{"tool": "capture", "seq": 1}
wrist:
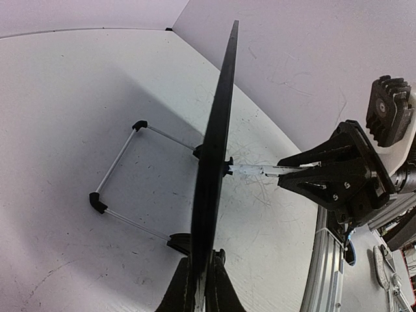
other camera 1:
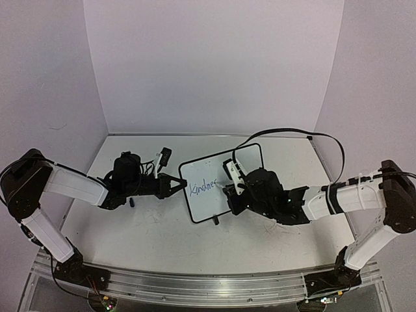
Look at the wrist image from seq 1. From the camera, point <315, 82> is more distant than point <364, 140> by 0.408 m.
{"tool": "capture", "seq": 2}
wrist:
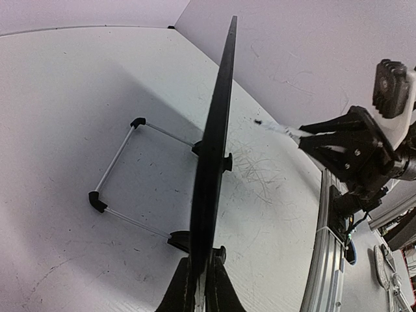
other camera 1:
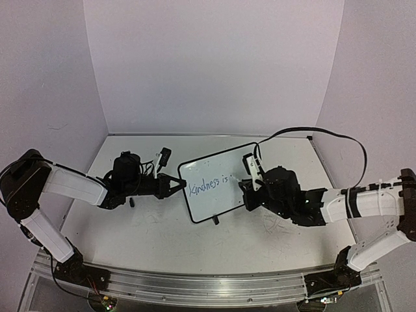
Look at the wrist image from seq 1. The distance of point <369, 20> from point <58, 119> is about 0.781 m.
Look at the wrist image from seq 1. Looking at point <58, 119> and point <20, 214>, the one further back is point <58, 119>.
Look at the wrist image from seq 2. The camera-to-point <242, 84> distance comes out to 0.700 m.
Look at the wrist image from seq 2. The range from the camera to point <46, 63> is 0.288 m.
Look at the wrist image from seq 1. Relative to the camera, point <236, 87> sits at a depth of 0.684 m.
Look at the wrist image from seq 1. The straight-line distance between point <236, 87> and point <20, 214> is 0.655 m.
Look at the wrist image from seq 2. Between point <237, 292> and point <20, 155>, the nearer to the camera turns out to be point <20, 155>.
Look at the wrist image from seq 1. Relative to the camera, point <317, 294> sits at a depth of 0.299 m.
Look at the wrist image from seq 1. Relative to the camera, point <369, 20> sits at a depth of 0.432 m.
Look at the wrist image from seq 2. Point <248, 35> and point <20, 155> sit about 0.673 m from each other.
